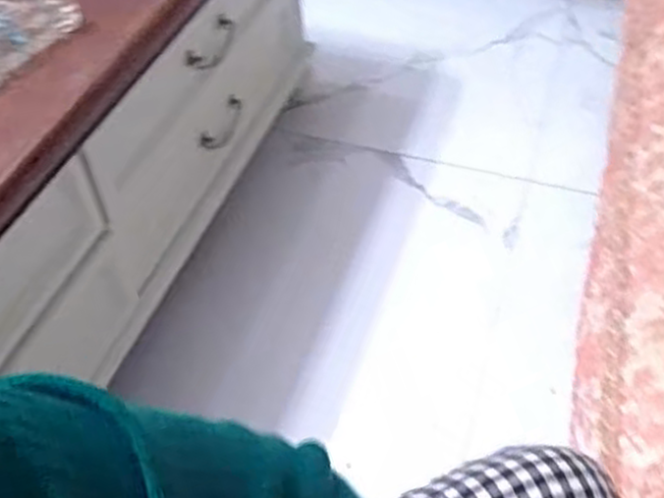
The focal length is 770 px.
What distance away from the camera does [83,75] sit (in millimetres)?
848

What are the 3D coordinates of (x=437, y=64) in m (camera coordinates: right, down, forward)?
(0.220, -0.383, 1.572)

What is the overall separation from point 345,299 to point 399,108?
1.551 ft

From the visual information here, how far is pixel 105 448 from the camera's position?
0.801ft

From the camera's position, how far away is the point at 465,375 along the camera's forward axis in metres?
1.120

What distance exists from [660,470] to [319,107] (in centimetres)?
107.5

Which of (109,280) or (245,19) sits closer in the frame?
(109,280)

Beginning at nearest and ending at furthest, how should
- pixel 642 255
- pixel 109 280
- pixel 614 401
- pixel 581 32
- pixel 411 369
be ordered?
pixel 614 401 → pixel 642 255 → pixel 109 280 → pixel 411 369 → pixel 581 32

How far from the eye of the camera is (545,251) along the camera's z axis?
121.4 cm

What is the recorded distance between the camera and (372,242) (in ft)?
4.287

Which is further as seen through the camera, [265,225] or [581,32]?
[581,32]

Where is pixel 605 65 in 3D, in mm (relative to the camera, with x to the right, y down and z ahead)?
(592, -399, 1594)

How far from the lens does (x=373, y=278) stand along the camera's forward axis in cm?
127.0

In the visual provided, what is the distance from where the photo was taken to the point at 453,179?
4.390ft

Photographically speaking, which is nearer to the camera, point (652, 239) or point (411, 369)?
point (652, 239)

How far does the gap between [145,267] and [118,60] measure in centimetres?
31.7

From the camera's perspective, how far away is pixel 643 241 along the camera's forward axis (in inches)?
29.26

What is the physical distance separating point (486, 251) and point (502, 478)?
2.697 feet

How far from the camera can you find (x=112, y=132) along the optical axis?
89.3 centimetres

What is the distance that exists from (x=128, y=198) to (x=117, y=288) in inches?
4.73

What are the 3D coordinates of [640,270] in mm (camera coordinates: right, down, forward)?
(301, 21, 720)

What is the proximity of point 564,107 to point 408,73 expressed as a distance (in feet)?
1.086

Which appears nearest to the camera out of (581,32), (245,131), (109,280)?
(109,280)
